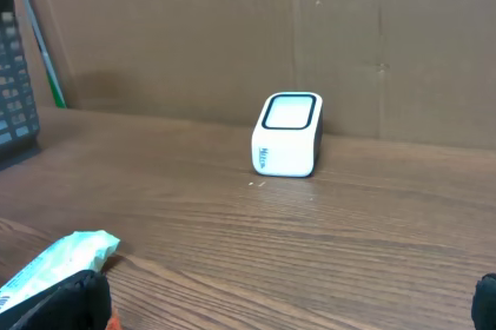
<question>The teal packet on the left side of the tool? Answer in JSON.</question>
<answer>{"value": true}</answer>
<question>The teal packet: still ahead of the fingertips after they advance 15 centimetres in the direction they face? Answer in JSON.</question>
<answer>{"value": true}</answer>
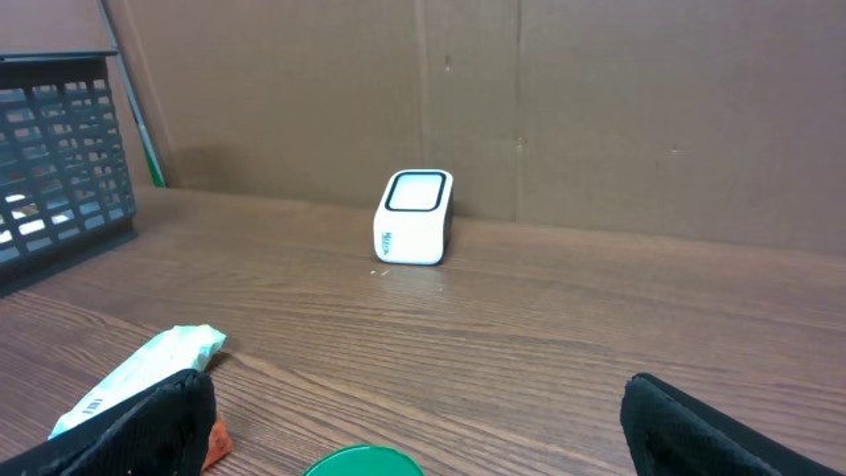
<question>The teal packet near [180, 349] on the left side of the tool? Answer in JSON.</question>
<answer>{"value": true}</answer>
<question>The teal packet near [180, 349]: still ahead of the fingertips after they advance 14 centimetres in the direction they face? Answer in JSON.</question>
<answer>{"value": true}</answer>
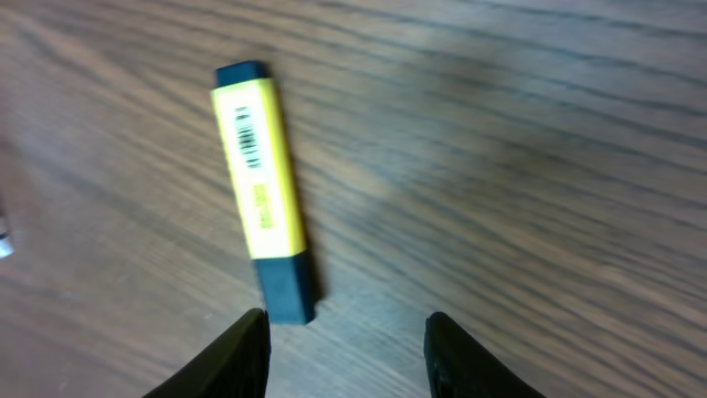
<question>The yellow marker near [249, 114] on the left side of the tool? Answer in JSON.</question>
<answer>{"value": true}</answer>
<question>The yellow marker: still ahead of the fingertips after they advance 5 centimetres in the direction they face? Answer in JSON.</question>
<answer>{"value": true}</answer>
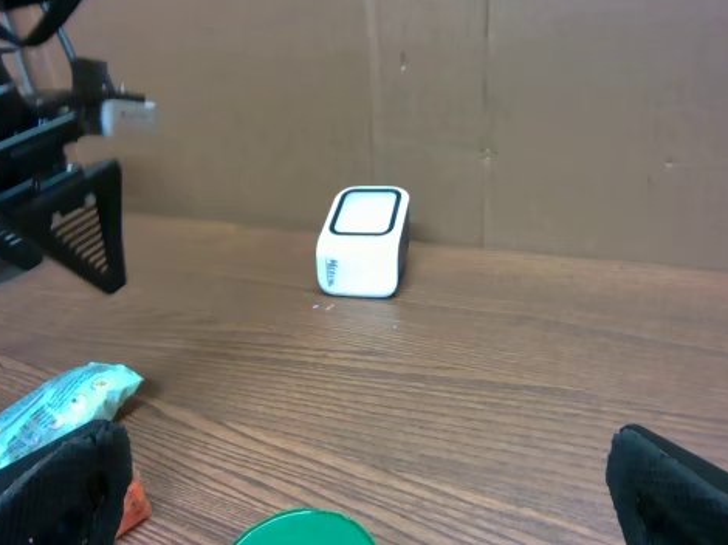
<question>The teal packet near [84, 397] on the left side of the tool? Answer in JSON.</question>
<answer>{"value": true}</answer>
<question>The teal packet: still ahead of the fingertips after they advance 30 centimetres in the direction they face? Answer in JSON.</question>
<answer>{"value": false}</answer>
